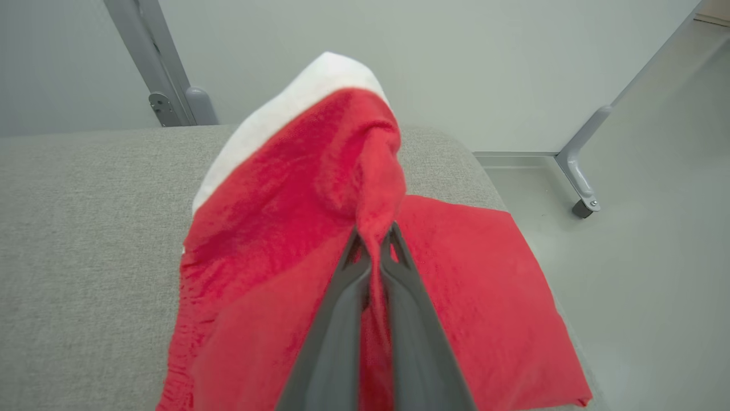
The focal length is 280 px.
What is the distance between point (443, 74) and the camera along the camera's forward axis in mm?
597

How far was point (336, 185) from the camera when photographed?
13.0cm

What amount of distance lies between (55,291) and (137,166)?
0.119m

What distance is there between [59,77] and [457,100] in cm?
77.9

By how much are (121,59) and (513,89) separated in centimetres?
79.1

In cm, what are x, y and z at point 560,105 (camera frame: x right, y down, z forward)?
(50.3, -25.5, 71.2)

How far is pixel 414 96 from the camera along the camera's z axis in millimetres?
632

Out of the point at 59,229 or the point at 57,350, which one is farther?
the point at 59,229

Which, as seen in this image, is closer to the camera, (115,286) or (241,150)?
(241,150)

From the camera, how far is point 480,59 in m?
0.579

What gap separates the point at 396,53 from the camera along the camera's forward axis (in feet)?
1.785

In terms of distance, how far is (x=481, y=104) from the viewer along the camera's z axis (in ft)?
2.213

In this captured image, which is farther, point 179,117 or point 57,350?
point 179,117

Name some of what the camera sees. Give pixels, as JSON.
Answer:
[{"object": "shorts", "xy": [297, 217]}, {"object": "pale floor", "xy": [655, 285]}]

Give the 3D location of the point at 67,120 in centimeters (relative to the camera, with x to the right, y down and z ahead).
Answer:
(-58.8, -16.6, 52.6)

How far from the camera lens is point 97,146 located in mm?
264

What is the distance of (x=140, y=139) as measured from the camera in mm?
277

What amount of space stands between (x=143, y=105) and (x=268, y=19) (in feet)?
1.010
